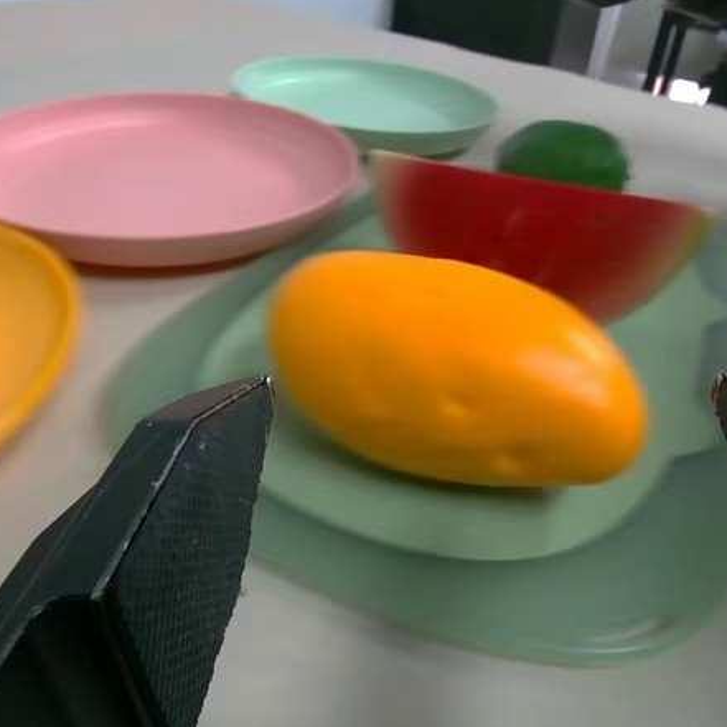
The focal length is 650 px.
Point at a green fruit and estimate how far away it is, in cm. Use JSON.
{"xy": [571, 152], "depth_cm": 32.7}
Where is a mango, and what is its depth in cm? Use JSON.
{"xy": [442, 370], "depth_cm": 15.1}
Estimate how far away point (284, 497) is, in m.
0.175
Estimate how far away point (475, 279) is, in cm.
17.2
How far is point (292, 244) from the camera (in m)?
0.302
